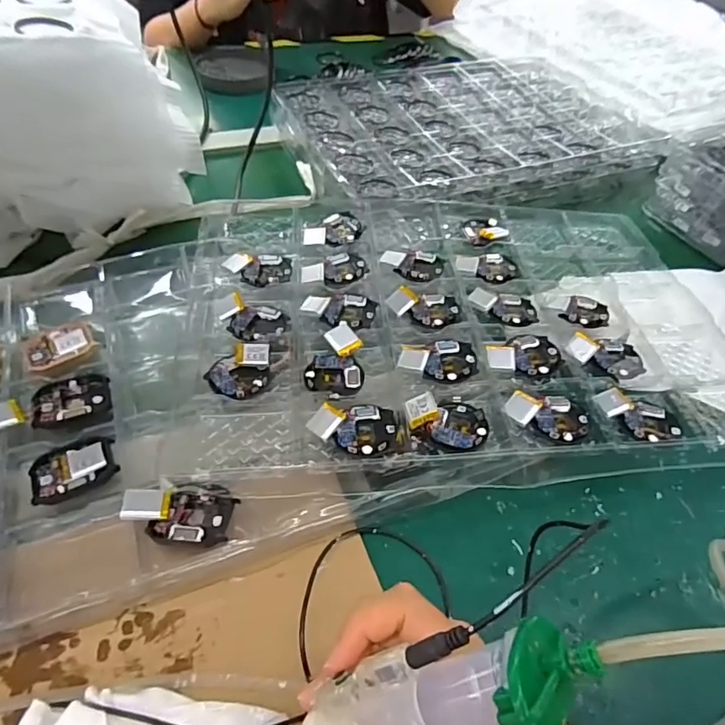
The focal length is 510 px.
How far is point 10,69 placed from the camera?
43.0 cm

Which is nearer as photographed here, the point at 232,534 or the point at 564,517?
the point at 232,534

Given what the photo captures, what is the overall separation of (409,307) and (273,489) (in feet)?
0.614

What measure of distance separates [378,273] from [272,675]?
31.5 cm

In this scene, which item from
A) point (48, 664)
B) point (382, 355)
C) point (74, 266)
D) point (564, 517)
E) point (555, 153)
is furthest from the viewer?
point (555, 153)

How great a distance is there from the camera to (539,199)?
0.640 m

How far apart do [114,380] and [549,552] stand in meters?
0.337

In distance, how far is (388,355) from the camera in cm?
39.9

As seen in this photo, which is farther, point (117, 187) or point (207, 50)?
point (207, 50)

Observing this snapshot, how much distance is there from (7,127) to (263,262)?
0.239m

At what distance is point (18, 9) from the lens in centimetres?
47.1

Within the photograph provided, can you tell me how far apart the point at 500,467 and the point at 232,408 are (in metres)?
0.188

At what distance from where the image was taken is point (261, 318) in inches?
16.27

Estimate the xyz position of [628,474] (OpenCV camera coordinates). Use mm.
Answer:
(204, 86, 378)

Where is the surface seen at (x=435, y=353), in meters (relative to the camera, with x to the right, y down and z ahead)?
(0.056, -0.006, 0.388)

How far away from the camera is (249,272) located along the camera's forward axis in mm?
446

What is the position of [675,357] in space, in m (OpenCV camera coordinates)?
(0.264, -0.003, 0.418)

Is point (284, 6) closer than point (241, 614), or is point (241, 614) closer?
point (241, 614)

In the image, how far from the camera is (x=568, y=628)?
30.3 cm

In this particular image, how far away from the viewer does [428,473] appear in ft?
1.112

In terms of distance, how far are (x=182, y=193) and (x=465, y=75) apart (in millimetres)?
478

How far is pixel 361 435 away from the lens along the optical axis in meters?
0.338

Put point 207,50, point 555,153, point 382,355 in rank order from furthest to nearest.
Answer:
1. point 207,50
2. point 555,153
3. point 382,355
